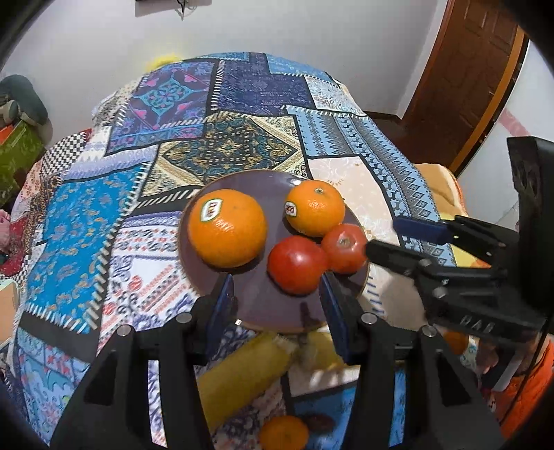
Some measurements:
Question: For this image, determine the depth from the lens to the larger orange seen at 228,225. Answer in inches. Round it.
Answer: 6 in, roughly.

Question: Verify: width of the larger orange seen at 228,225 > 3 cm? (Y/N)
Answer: Y

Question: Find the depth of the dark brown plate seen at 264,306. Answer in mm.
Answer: 167 mm from the camera.

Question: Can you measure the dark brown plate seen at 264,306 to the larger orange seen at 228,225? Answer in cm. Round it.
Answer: Around 7 cm.

